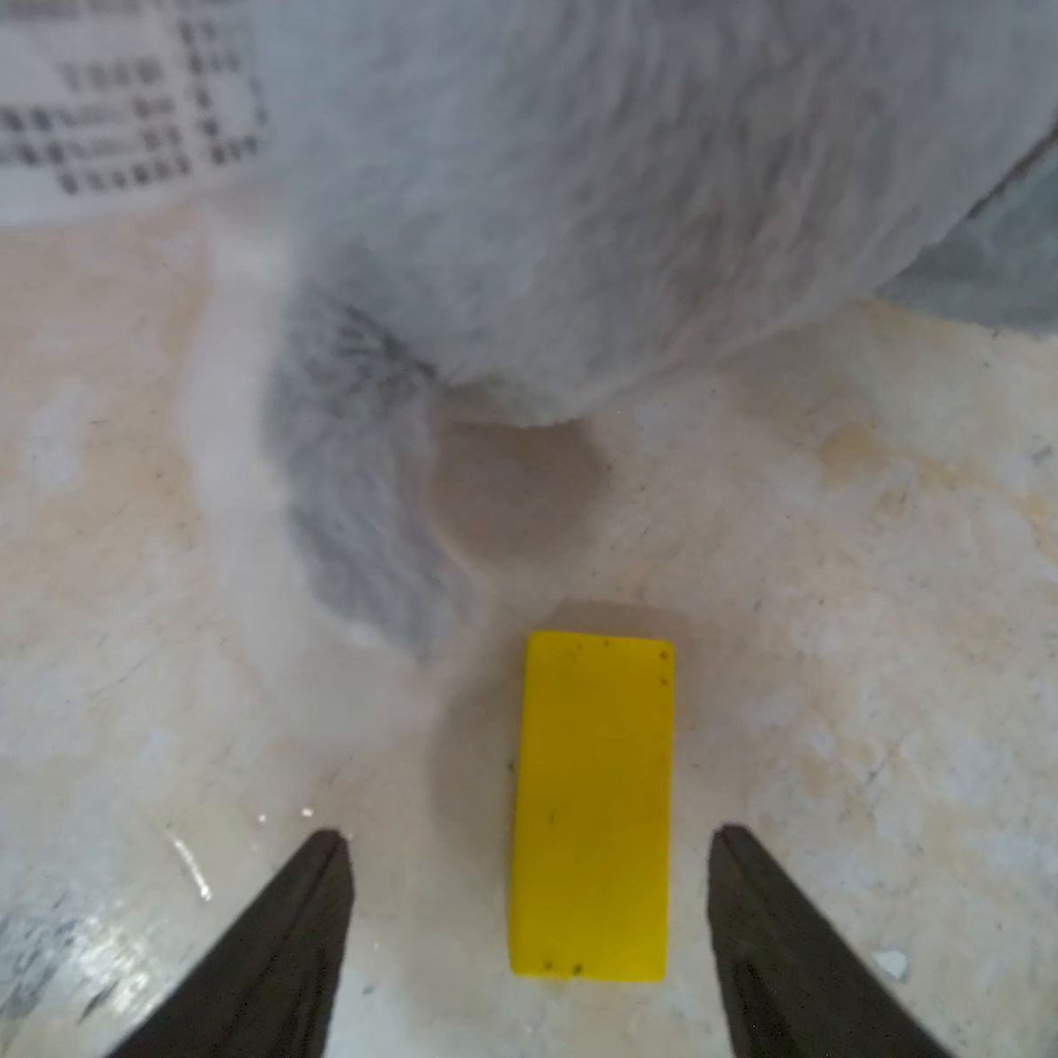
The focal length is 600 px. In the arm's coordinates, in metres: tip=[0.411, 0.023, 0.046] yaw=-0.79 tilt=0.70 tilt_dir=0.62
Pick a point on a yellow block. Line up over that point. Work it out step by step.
Yellow block: pixel (590, 857)
Spot straight below the gripper: (511, 824)
Offset right in the picture ≈ 0.016 m
Offset up in the picture ≈ -0.006 m
Picture right, in the arm's axes = (cos(yaw), sin(yaw)) = (cos(-0.79), sin(-0.79)) = (0.704, -0.710)
Picture up, in the arm's axes = (-sin(yaw), cos(yaw)) = (0.710, 0.704)
Move = offset right × picture right + offset up × picture up = 0.016 × (0.704, -0.710) + (-0.006) × (0.710, 0.704) = (0.007, -0.016) m
Target = tip + move = (0.411, 0.023) + (0.007, -0.016) = (0.418, 0.007) m
Distance to move = √(0.007² + (-0.016)²) = 0.017 m
Lined up before moving (within 0.02 m)? 0.017 < 0.02, so yes
